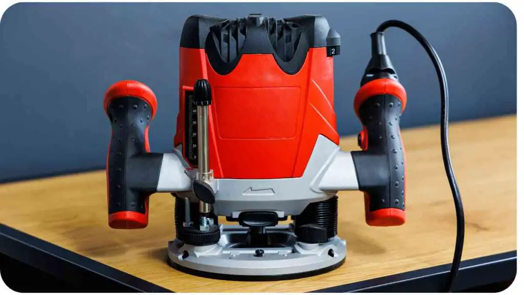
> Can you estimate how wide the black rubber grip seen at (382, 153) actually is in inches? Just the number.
1.9
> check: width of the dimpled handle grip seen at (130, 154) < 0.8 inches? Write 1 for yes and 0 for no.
0
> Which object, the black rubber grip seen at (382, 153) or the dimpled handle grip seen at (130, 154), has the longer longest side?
dimpled handle grip
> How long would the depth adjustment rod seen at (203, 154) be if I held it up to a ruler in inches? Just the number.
5.4
